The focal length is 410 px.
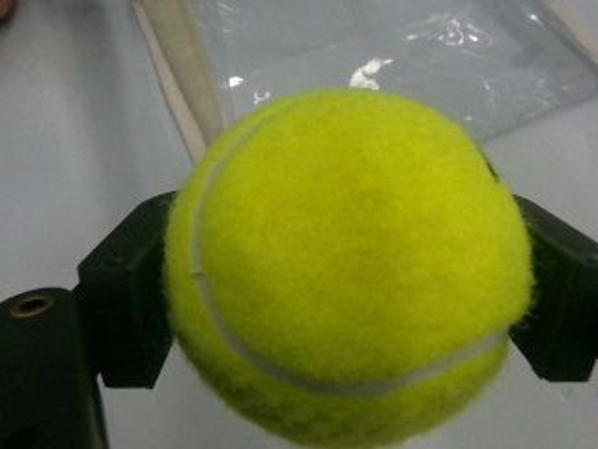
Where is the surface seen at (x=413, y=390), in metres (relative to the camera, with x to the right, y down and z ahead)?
(0.018, 0.026, 0.063)

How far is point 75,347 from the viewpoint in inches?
2.43

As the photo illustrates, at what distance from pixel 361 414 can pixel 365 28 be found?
0.263 m

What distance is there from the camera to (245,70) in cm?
26.2

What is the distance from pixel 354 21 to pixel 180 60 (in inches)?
8.06

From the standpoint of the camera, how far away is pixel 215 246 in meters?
0.068

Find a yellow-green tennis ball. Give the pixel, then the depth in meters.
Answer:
(346, 260), 0.065 meters

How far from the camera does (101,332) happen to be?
0.247 ft

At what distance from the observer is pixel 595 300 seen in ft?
0.243

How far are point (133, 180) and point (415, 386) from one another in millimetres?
209

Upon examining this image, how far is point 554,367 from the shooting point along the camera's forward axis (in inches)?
3.17

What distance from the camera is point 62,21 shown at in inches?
11.28

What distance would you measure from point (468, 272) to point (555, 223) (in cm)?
3.5

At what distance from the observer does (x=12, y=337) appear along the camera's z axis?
0.063 metres

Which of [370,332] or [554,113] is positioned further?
[554,113]

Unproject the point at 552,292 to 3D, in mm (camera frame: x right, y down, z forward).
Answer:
(50, 13, 79)

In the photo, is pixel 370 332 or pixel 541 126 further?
pixel 541 126

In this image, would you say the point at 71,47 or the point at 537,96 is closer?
the point at 537,96
